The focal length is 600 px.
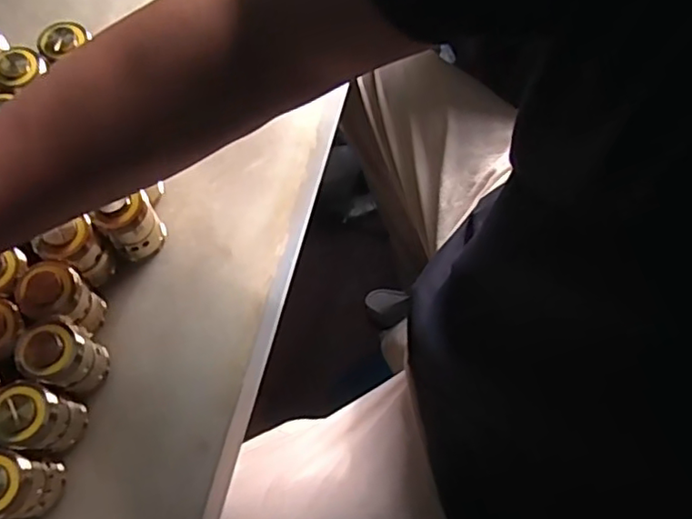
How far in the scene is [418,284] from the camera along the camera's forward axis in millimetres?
560

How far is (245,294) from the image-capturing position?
0.45 meters

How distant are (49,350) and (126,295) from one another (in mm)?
87

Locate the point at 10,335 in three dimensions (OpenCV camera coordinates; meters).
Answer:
(-0.210, 0.048, 0.372)

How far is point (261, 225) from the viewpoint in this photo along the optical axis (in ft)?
1.52

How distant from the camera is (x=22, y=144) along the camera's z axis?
0.961 feet

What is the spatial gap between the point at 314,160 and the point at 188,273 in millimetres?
141

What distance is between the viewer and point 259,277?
45.4 cm

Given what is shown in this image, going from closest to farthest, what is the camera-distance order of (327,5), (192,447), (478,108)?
(327,5) < (192,447) < (478,108)

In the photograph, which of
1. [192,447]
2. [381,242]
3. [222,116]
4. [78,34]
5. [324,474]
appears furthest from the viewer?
[381,242]

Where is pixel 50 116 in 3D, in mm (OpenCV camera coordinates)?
(-146, -70, 293)

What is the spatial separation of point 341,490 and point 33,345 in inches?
11.82

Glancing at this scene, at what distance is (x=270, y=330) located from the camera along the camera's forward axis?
1.453ft

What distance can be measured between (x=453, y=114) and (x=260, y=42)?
38.7cm

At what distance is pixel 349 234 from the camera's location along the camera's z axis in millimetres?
1281

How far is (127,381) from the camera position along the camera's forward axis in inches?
16.52

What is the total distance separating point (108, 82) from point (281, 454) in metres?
0.40

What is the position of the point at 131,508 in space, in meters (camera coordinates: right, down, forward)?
(-0.140, 0.162, 0.388)

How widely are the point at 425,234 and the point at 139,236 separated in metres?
0.40

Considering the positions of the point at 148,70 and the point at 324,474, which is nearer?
the point at 148,70

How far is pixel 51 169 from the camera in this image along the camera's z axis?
0.30m

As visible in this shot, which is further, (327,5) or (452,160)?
(452,160)
